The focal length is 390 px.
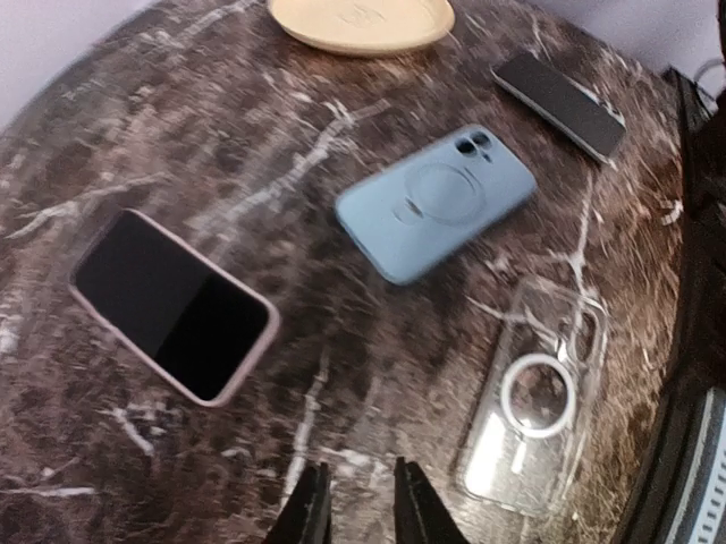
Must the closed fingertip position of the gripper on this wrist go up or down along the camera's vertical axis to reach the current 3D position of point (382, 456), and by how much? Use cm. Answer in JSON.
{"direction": "down", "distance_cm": 5.1}

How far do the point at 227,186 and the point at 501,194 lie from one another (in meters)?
0.204

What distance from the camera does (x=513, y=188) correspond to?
0.896ft

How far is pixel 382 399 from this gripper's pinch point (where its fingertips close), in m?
0.132

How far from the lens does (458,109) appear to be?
1.054 feet

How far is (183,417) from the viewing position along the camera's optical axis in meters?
0.210

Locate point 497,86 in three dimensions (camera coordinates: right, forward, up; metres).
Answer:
(0.143, 0.340, 0.186)

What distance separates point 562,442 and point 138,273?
300mm

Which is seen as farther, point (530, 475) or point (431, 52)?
point (431, 52)

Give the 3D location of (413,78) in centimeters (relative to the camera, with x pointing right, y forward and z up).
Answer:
(5.7, 33.5, 18.5)

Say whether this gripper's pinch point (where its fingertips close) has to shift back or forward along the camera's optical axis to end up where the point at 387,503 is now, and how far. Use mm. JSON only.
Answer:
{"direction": "back", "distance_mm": 22}

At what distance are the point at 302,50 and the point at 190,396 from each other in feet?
1.088

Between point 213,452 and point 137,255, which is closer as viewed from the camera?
point 213,452

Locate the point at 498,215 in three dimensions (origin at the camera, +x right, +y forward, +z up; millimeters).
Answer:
(105, 266, 42)

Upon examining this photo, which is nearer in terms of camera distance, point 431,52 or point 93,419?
point 93,419

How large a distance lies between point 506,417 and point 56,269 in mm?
341

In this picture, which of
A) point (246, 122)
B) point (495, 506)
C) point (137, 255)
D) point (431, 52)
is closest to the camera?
point (495, 506)

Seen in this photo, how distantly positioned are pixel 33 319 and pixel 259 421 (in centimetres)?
19.6

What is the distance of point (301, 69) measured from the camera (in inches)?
13.13

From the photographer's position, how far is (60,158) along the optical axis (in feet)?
0.939

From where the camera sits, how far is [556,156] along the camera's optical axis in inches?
12.07

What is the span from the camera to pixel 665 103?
370mm

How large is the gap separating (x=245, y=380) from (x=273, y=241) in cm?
9.4

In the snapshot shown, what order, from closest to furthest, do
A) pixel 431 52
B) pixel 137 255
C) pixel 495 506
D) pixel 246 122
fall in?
1. pixel 495 506
2. pixel 137 255
3. pixel 246 122
4. pixel 431 52

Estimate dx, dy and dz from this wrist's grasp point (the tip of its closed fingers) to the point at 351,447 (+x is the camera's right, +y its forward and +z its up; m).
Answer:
(-0.004, 0.118, -0.046)

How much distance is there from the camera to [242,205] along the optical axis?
270 millimetres

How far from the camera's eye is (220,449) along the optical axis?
0.205 m
